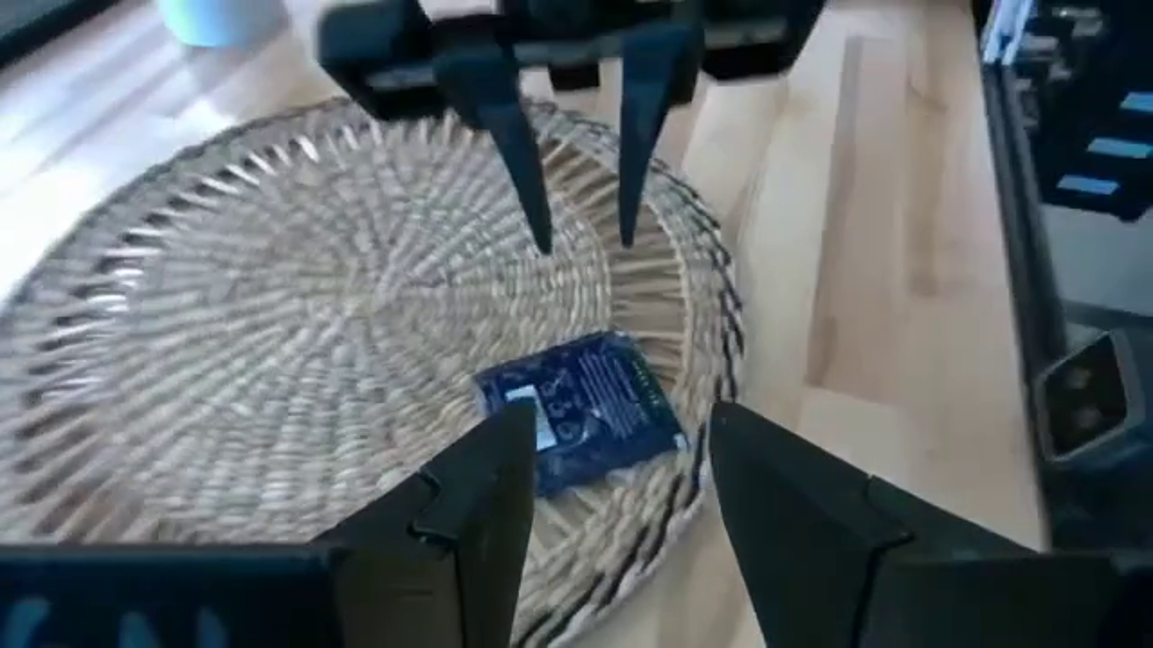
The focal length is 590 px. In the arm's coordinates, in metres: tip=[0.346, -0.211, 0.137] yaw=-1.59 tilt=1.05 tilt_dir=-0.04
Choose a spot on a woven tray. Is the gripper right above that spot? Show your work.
Woven tray: at (254, 330)
Going straight down, the gripper lands at: (599, 612)
Offset right in the image ≈ -0.169 m
Offset up in the image ≈ 0.129 m
Image right, in the arm's axes = (cos(yaw), sin(yaw)) = (cos(-1.59), sin(-1.59)) = (-0.019, -1.000)
Image up, in the arm's axes = (-sin(yaw), cos(yaw)) = (1.000, -0.019)
Move = offset right × image right + offset up × image up = -0.169 × (-0.019, -1.000) + 0.129 × (1.000, -0.019) = (0.132, 0.167) m
New position = tip + move = (0.346, -0.211) + (0.132, 0.167) = (0.478, -0.044) m
Distance to move = √(0.132² + 0.167²) = 0.213 m
Lined up (within 0.02 m)? 0.213 ≥ 0.02, so no
